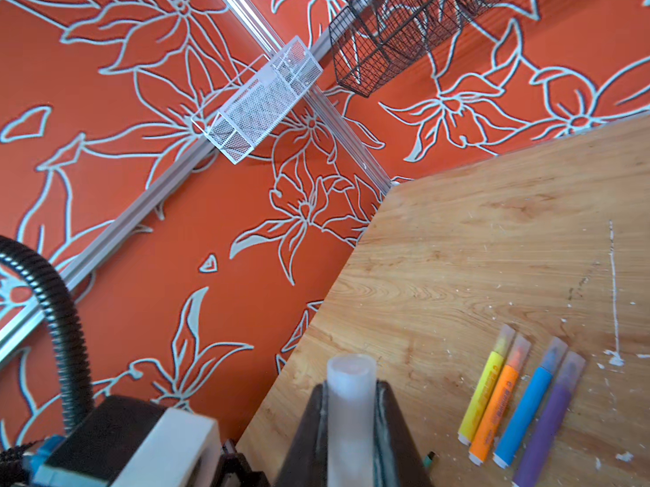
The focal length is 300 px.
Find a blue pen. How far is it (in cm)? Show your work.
Location: (516, 430)
Edge pixels: (499, 465), (561, 339)
Span in pixels = sqrt((561 - 499)^2 + (465 - 339)^2) = 140 px
Actual span ≈ 13.3 cm
Depth = focal length * actual span / span in pixels = 300 * 13.3 / 140 = 28.5 cm
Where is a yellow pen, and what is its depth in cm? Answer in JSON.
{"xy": [492, 370], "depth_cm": 33.9}
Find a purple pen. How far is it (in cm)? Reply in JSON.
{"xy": [551, 419], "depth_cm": 27.6}
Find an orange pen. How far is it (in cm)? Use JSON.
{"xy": [483, 440], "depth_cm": 30.1}
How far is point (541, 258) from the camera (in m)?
0.402
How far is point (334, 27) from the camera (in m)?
0.592
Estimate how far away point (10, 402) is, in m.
0.466
